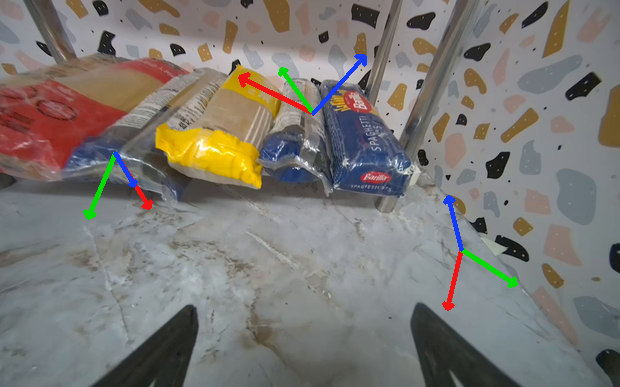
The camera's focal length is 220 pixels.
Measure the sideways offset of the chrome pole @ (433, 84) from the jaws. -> right by 4.9 inches
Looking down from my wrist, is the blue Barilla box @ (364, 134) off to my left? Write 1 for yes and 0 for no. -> 0
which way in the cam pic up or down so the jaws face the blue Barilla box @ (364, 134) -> up
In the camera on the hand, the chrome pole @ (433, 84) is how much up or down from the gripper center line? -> up by 3.2 inches
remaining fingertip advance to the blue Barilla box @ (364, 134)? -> 5.9 inches
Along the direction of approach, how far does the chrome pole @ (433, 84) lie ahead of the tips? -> 6.5 inches
